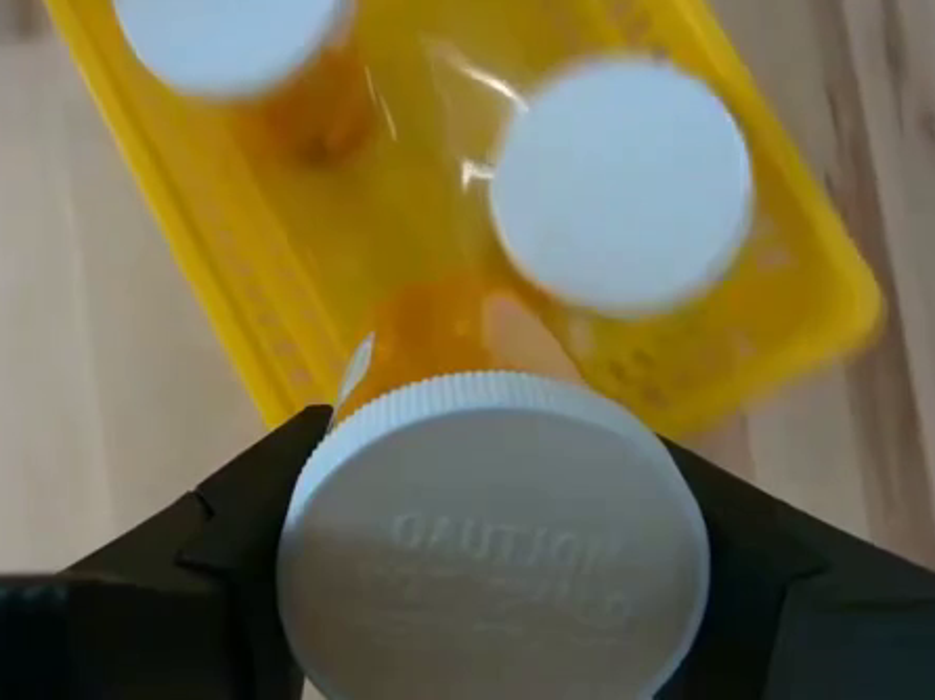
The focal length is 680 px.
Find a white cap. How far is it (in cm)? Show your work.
Location: (495, 543)
Opposite edges: (284, 536), (705, 536)
Size in the image = 705 - 284 = 421 px
Physical size ≈ 4.2 cm
Distance = focal length · physical size / size in the image = 680 · 4.2 / 421 = 6.8 cm
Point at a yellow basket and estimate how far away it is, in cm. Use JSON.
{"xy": [300, 242], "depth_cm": 18.9}
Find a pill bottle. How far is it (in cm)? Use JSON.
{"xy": [233, 11], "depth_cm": 12.4}
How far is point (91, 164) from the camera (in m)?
0.198
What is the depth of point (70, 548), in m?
0.196
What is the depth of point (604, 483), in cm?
6.5
